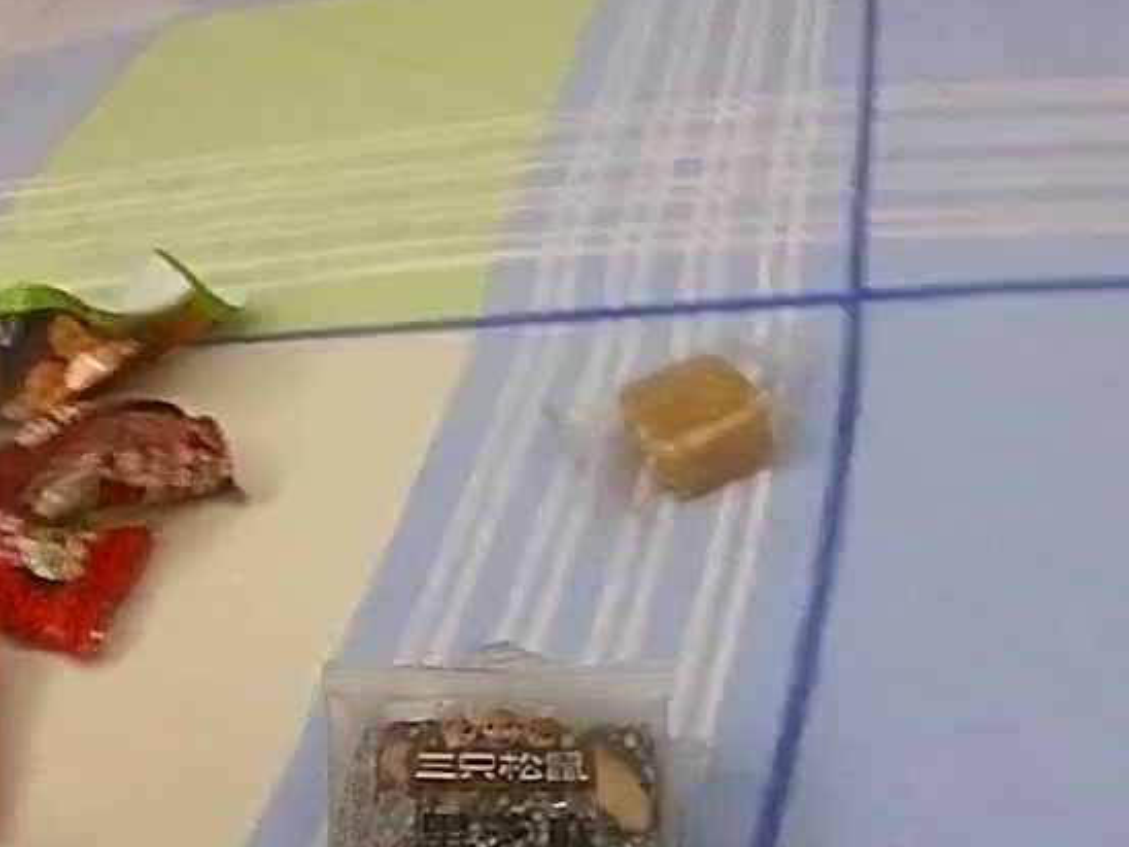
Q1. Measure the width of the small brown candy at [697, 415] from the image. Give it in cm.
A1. 2.2 cm

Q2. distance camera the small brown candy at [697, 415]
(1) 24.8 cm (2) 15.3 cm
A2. (1)

